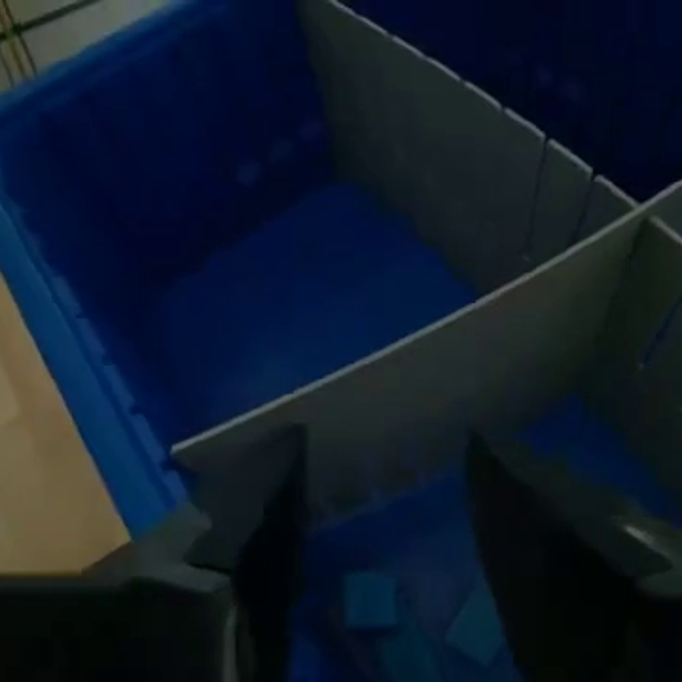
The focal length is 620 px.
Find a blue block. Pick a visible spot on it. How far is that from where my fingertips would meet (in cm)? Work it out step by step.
Where the fingertips would meet: pixel (387, 448), depth ~ 10.9 cm
Blue block: pixel (368, 586), depth ~ 37.4 cm
Ahead = object depth - fingertip depth = 37.4 - 10.9 = 26.5 cm
Right of the fingertips ~ 1.4 cm
Down from the fingertips ~ 12.9 cm
Distance = sqrt(ahead**2 + right**2 + down**2) = sqrt(26.5**2 + 1.4**2 + 12.9**2) = 29.5 cm
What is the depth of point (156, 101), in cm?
42.1
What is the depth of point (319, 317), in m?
0.504
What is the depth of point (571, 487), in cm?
7.9
